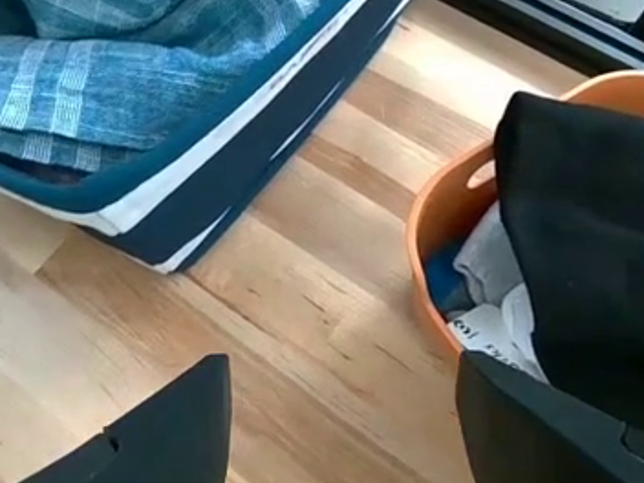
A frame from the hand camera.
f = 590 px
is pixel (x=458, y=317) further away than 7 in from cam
yep
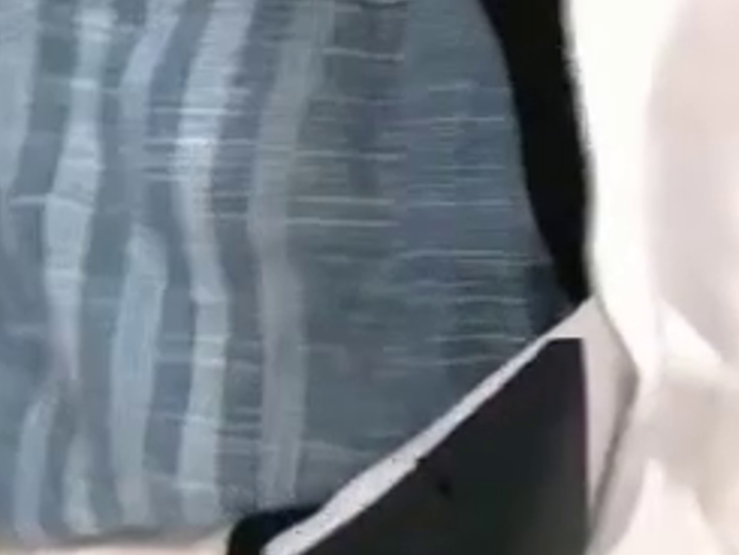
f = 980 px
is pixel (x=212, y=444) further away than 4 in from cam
yep
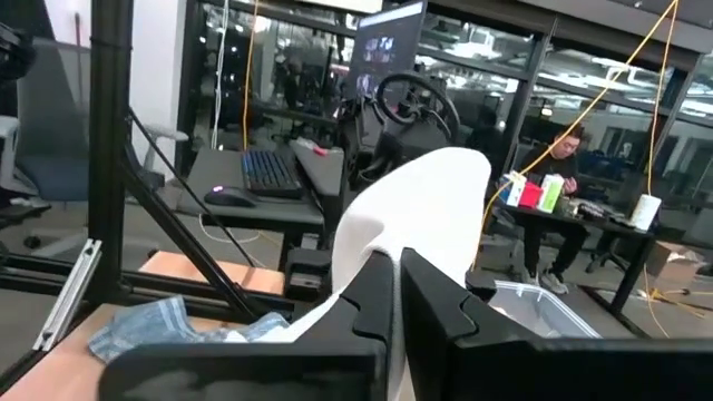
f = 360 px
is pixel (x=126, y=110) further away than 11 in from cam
yep
